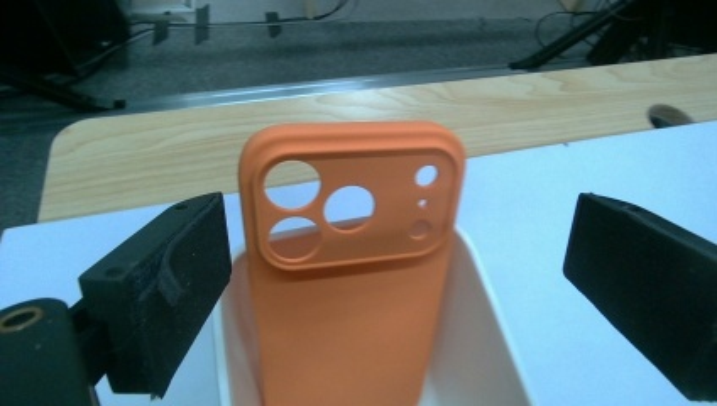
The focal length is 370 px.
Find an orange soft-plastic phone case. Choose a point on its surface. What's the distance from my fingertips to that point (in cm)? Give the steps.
Where the fingertips would meet: at (389, 227), depth ≈ 11.4 cm
Orange soft-plastic phone case: at (344, 291), depth ≈ 14.1 cm
Ahead = object depth − fingertip depth = 14.1 − 11.4 = 2.7 cm
Right of the fingertips ≈ -1.5 cm
Down from the fingertips ≈ 2.6 cm
Straight-line distance = √(ahead² + right² + down²) = √(2.7² + (-1.5)² + 2.6²) = 4.0 cm
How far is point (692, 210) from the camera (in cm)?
28.7
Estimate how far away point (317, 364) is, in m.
0.157
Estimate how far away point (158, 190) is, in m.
0.267
